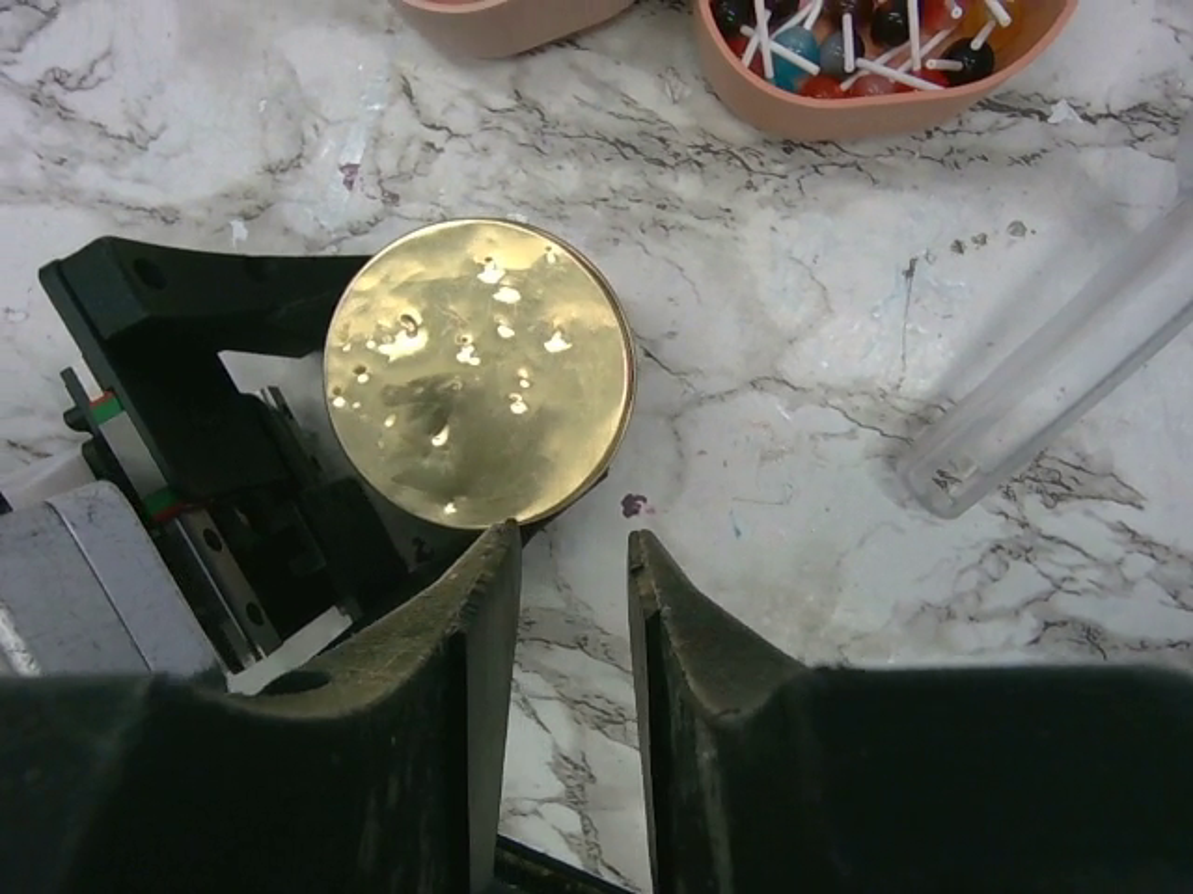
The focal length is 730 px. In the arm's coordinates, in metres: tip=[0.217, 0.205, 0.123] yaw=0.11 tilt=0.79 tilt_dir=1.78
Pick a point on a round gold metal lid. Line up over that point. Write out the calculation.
Round gold metal lid: pixel (478, 358)
Going straight down, the gripper lands at: (619, 482)
Error right in the picture: about -0.030 m
Error up in the picture: about 0.042 m
Picture right, in the arm's axes = (cos(yaw), sin(yaw)) = (cos(0.11), sin(0.11)) = (0.994, 0.110)
Picture up, in the arm's axes = (-sin(yaw), cos(yaw)) = (-0.110, 0.994)
Move = error right * picture right + error up * picture up = -0.030 * (0.994, 0.110) + 0.042 * (-0.110, 0.994) = (-0.034, 0.038) m
New position = tip + move = (0.217, 0.205) + (-0.034, 0.038) = (0.183, 0.243) m
Length of the move = sqrt((-0.034)^2 + 0.038^2) = 0.051 m
Lined up already (within 0.02 m)? 0.051 >= 0.02, so no
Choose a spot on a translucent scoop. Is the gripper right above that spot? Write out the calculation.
Translucent scoop: pixel (1132, 308)
Going straight down, the gripper lands at: (619, 482)
Error right in the picture: about 0.169 m
Error up in the picture: about 0.057 m
Picture right, in the arm's axes = (cos(yaw), sin(yaw)) = (cos(0.11), sin(0.11)) = (0.994, 0.110)
Picture up, in the arm's axes = (-sin(yaw), cos(yaw)) = (-0.110, 0.994)
Move = error right * picture right + error up * picture up = 0.169 * (0.994, 0.110) + 0.057 * (-0.110, 0.994) = (0.162, 0.075) m
New position = tip + move = (0.217, 0.205) + (0.162, 0.075) = (0.379, 0.280) m
Length of the move = sqrt(0.162^2 + 0.075^2) = 0.179 m
Lined up (within 0.02 m)? 0.179 >= 0.02, so no
